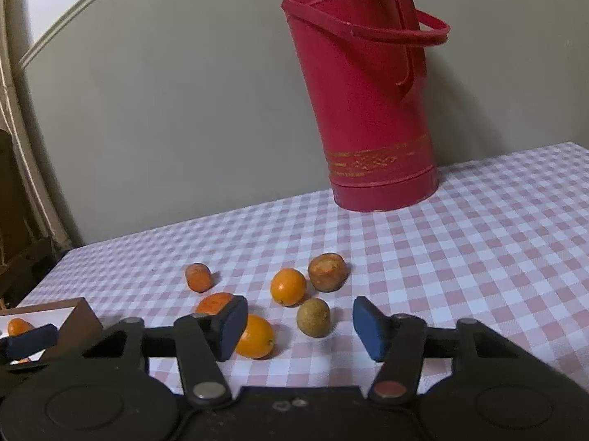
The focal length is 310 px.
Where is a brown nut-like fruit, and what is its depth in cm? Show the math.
Position in the image: (327, 271)
Edges: (310, 281), (346, 263)
Size in pixels = sqrt((346 - 310)^2 + (281 - 263)^2) = 40 px
Physical size ≈ 3.5 cm
Distance = focal length * physical size / size in pixels = 310 * 3.5 / 40 = 27.1 cm
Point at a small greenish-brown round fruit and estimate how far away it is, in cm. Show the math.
Position in the image: (313, 315)
Edges: (314, 298), (314, 337)
Size in pixels = 337 - 298 = 39 px
Physical size ≈ 2.8 cm
Distance = focal length * physical size / size in pixels = 310 * 2.8 / 39 = 22.3 cm
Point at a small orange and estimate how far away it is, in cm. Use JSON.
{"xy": [256, 341], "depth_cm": 20.0}
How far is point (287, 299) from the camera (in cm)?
24.7
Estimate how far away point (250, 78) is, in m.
0.451
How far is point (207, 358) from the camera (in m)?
0.069
